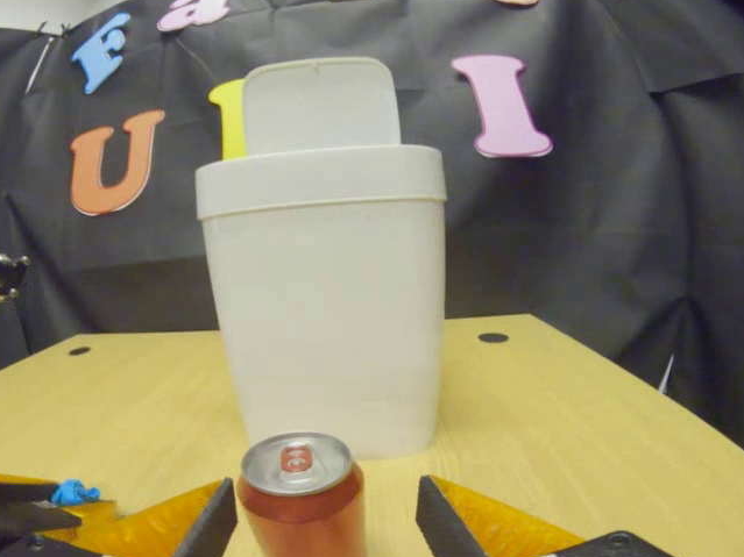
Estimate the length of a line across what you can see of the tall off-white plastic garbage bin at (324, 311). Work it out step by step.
Actual span ≈ 19.0 cm
Edge pixels: (206, 258), (445, 258)
Span in the image = 445 - 206 = 239 px
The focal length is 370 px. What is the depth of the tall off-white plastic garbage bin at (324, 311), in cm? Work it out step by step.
Depth = focal length * actual span / span in the image = 370 * 19.0 / 239 = 29.4 cm
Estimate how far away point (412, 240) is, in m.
0.268
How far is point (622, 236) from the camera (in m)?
0.609
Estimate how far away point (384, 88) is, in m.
0.374
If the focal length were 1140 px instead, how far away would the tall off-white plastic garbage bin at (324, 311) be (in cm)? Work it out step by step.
Depth = focal length * actual span / span in the image = 1140 * 19.0 / 239 = 90.6 cm
